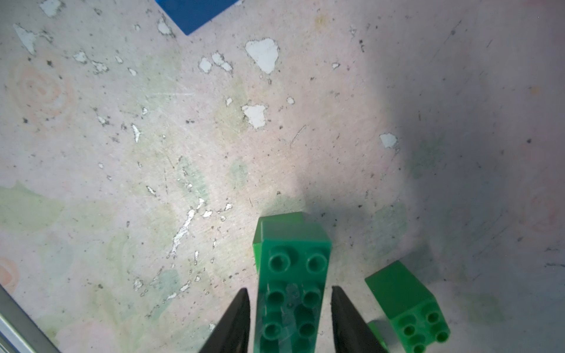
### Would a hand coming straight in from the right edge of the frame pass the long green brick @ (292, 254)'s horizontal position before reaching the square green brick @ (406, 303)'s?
no

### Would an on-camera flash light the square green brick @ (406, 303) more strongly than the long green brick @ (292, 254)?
no

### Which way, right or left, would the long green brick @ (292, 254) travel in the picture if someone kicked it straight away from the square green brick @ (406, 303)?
left

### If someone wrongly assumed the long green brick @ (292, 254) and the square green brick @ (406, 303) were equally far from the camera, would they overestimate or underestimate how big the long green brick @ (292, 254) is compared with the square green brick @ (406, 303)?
overestimate

